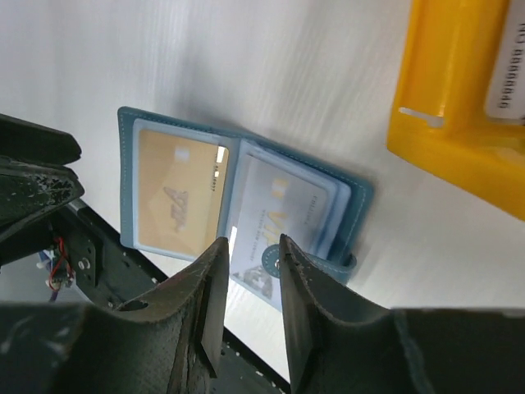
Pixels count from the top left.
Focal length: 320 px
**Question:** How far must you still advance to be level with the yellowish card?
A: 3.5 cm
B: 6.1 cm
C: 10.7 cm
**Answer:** B

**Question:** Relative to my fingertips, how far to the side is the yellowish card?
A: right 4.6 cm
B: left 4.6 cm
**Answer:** B

